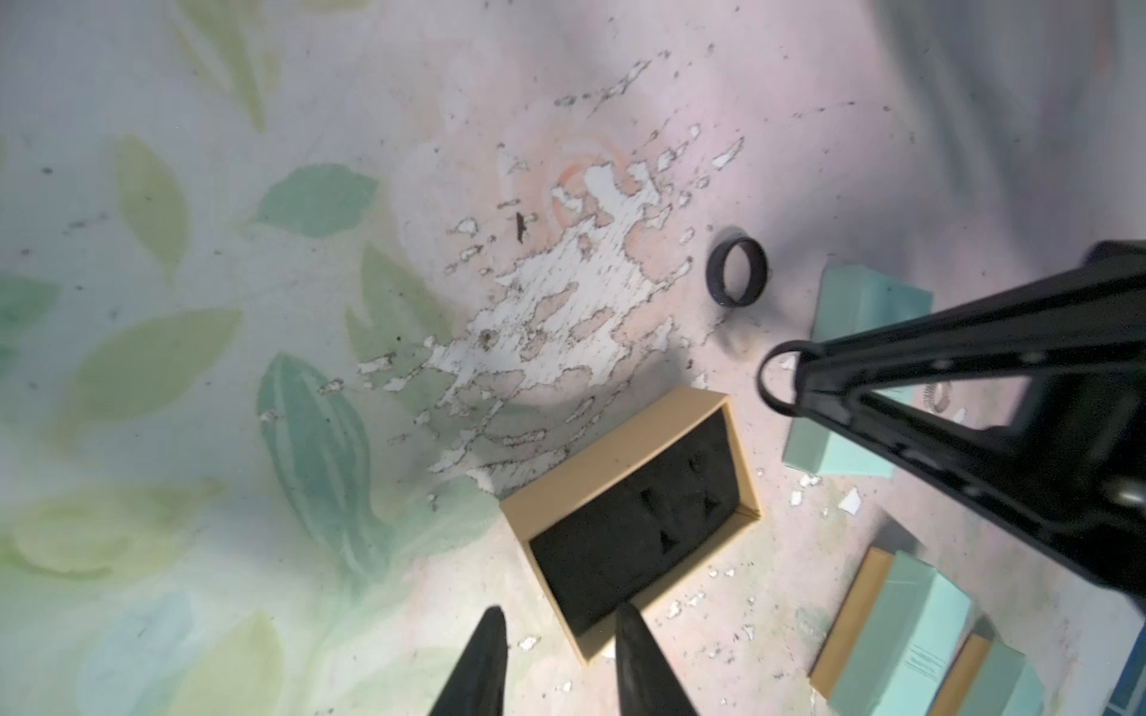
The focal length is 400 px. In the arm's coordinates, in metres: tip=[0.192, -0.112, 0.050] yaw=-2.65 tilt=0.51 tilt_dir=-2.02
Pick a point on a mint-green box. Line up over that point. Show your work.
Mint-green box: at (865, 302)
Where the gripper would land: (534, 567)
Offset right in the picture ≈ 0.137 m
Offset up in the picture ≈ 0.068 m
Picture right, in the arm's axes = (cos(yaw), sin(yaw)) = (cos(-2.65), sin(-2.65)) = (-0.882, -0.472)
Picture up, in the arm's axes = (-sin(yaw), cos(yaw)) = (0.472, -0.882)
Move = offset right × picture right + offset up × picture up = 0.137 × (-0.882, -0.472) + 0.068 × (0.472, -0.882) = (-0.089, -0.125) m
Target = tip + move = (0.192, -0.112) + (-0.089, -0.125) = (0.103, -0.237) m
Distance to move = √((-0.089)² + (-0.125)²) = 0.153 m
Lined up before moving (within 0.02 m)? 0.153 ≥ 0.02, so no
